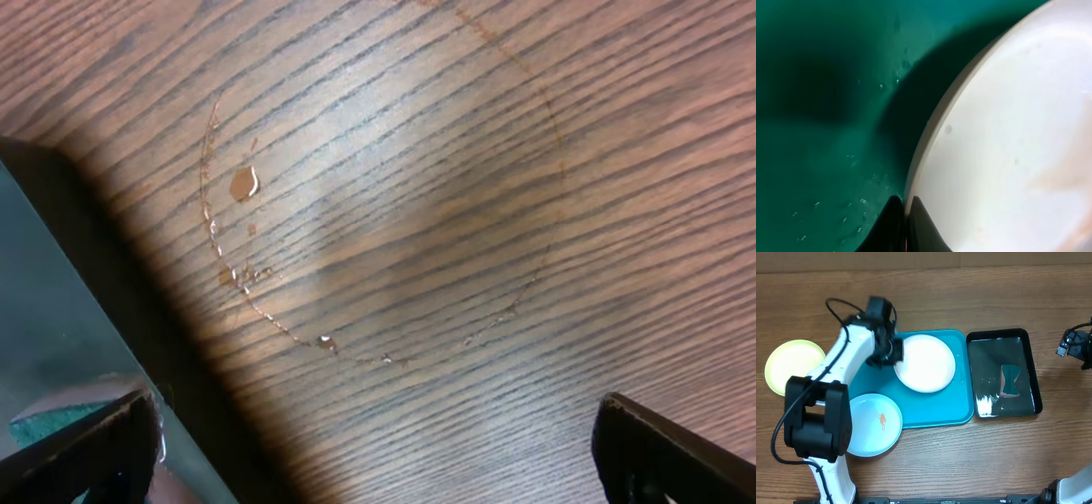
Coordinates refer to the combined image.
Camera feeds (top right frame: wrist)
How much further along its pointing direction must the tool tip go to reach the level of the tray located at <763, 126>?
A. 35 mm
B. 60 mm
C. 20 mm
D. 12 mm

A. 35 mm

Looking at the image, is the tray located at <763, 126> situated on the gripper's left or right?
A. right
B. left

B. left

